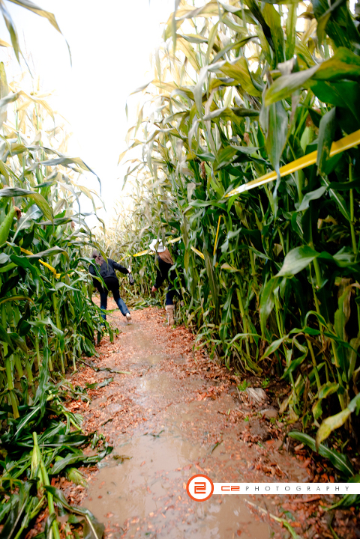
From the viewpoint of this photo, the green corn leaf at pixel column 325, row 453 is 6.5 ft away.
